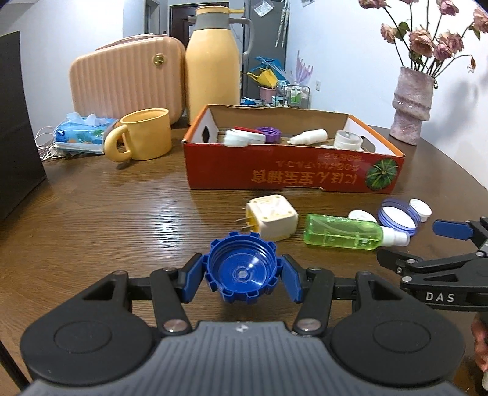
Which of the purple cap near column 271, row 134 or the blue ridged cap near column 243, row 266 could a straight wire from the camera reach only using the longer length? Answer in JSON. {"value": "the purple cap"}
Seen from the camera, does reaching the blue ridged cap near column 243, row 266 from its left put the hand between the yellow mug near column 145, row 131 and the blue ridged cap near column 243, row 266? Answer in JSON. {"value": "yes"}
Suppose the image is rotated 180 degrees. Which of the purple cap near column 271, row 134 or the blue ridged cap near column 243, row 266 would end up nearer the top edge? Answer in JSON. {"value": "the blue ridged cap"}
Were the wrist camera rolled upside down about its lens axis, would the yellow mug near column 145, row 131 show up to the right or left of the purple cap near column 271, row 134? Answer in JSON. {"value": "right"}
